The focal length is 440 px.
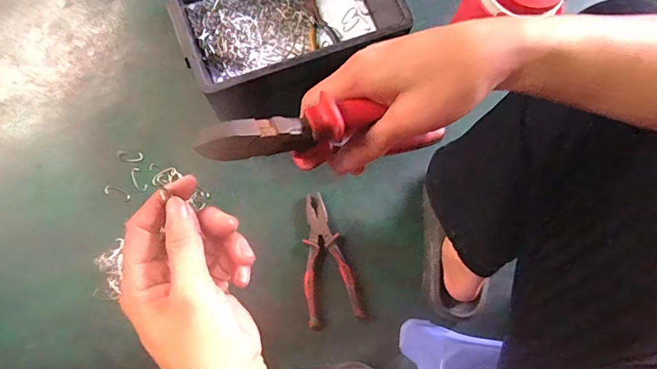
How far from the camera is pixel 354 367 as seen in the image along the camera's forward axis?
0.624 meters

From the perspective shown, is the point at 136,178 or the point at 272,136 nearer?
the point at 272,136

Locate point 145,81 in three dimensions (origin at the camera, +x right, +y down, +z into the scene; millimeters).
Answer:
(-308, -175, 744)

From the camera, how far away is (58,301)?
0.653m

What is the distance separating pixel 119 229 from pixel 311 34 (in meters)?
0.454

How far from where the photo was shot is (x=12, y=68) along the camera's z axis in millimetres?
736

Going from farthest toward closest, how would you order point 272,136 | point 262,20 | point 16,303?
point 262,20 > point 16,303 > point 272,136

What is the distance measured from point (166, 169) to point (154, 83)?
154 mm

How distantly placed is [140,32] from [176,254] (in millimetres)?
654

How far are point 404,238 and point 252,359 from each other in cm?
49.0

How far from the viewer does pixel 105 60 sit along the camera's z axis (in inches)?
29.62

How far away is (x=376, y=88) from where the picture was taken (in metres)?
0.244

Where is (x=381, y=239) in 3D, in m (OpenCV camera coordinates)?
(0.085, 0.090, 0.719)

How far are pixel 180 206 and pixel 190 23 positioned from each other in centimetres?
60.4

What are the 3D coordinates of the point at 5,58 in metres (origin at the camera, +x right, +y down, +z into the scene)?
(-0.546, -0.212, 0.740)

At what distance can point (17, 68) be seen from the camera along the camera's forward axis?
0.736m

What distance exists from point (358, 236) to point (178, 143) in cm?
32.9

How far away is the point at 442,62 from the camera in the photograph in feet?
0.748

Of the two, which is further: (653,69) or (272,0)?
(272,0)

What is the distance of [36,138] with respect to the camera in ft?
2.339

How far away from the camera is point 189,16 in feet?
2.494

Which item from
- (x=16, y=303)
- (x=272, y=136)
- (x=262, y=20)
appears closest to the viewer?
(x=272, y=136)

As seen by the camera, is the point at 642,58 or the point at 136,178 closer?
the point at 642,58
